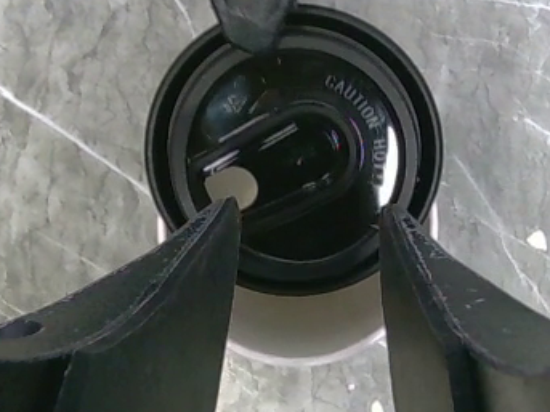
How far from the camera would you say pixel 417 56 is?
11.65 inches

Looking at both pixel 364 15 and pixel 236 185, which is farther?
pixel 364 15

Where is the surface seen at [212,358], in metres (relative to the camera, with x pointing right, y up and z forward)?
(-0.012, -0.029, 0.127)

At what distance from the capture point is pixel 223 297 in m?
0.137

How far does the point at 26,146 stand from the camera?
0.300 metres

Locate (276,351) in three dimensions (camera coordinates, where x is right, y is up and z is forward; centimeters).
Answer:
(0.1, -4.1, 18.5)

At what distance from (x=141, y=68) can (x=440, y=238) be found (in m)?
0.162

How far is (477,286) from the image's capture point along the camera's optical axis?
9.4 centimetres

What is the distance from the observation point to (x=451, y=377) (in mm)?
62

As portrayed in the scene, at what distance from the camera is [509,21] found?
29.6 centimetres

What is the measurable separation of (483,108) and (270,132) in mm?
159

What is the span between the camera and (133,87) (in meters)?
0.301

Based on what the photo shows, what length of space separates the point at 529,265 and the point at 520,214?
24 millimetres

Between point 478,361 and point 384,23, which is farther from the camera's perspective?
point 384,23

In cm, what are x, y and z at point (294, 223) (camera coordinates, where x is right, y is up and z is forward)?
(0.6, -0.5, 17.5)

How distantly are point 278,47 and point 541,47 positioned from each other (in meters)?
0.180

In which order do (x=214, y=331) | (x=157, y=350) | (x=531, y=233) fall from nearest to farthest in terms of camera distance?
1. (x=157, y=350)
2. (x=214, y=331)
3. (x=531, y=233)

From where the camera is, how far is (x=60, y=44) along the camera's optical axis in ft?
0.997

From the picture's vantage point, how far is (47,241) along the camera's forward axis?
29.6 cm

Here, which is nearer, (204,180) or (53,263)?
(204,180)

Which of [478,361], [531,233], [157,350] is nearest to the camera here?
[478,361]

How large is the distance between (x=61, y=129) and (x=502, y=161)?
208 mm

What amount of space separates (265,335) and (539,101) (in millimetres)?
191
